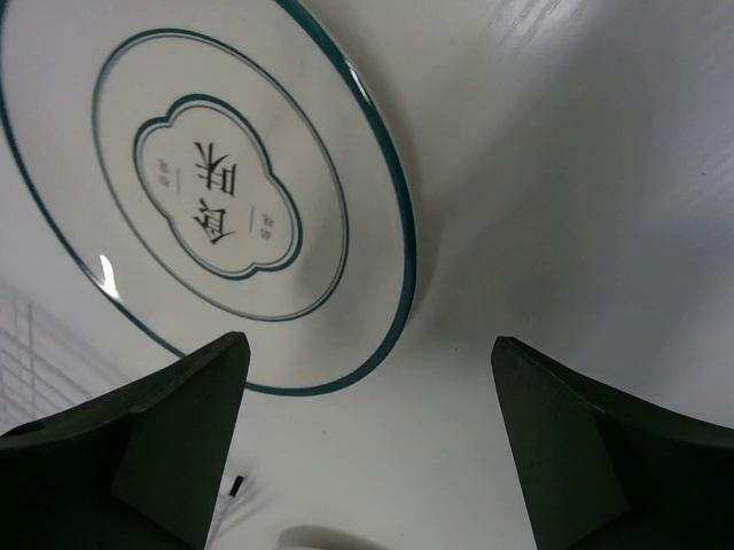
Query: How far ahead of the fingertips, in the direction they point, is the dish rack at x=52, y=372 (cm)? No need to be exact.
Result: 10
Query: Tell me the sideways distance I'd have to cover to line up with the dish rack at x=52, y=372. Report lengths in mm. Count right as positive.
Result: -261
